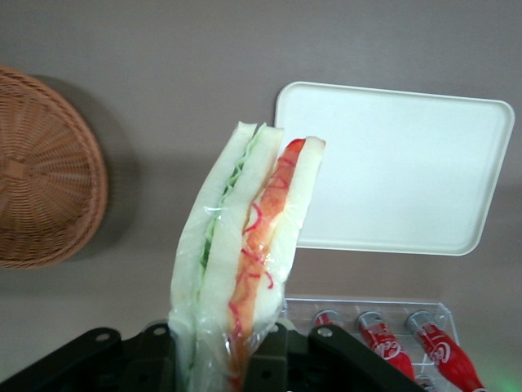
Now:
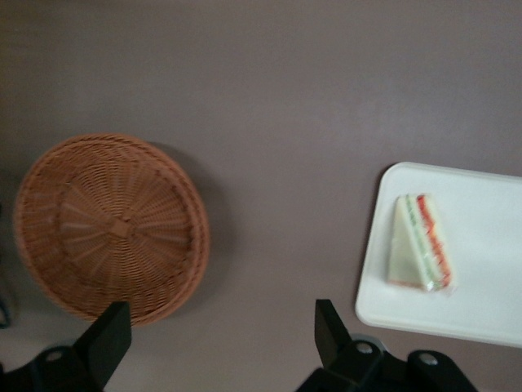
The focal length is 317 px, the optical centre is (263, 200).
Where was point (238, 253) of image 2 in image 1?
[146, 187]
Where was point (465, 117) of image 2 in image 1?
[355, 31]
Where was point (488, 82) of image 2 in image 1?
out of view
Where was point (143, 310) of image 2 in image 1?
[53, 249]
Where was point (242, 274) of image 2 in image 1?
[153, 208]
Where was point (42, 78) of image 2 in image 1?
out of view
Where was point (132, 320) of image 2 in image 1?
[42, 259]
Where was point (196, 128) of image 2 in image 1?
[82, 57]
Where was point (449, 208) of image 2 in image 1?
[347, 127]
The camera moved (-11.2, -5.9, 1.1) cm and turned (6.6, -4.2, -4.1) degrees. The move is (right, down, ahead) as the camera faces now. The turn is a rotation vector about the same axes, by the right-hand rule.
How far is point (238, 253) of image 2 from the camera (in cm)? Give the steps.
Match in image 1: (146, 187)
Lens distortion: small
Corrected for the turn = (146, 187) rotated by (-6.6, 4.2, 4.1) degrees = (172, 216)
Parallax in x = 172 - 238 = -66 px
Pixels from centre = 172 - 263 = -91 px
Depth = (focal length × move right - pixels from centre × move ahead) / parallax = (317 × (-11.2) - (-91) × 1.1) / (-66) = (-3550.4 - (-100.1)) / (-66) = -3450.3 / (-66) = 52.3 cm
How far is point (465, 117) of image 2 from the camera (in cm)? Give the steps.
Match in image 1: (355, 31)
Lens distortion: small
Corrected for the turn = (355, 31) rotated by (-6.6, 4.2, 4.1) degrees = (386, 79)
Parallax in x = 386 - 465 = -79 px
Pixels from centre = 386 - 263 = 123 px
Depth = (focal length × move right - pixels from centre × move ahead) / parallax = (317 × (-11.2) - 123 × 1.1) / (-79) = (-3550.4 - 135.3) / (-79) = -3685.7 / (-79) = 46.7 cm
